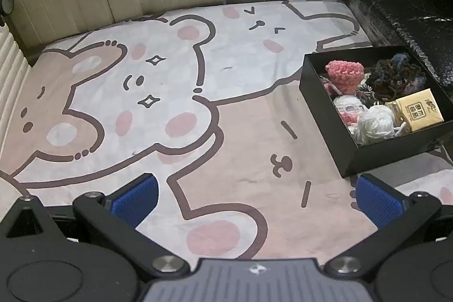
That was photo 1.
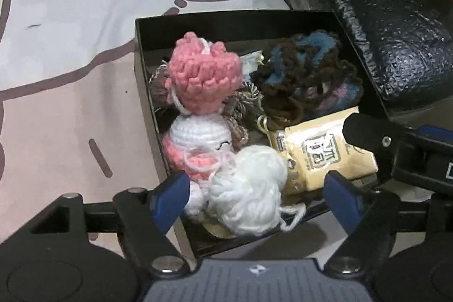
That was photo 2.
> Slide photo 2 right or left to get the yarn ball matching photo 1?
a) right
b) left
a
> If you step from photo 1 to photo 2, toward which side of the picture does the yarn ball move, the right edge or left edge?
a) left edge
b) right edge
a
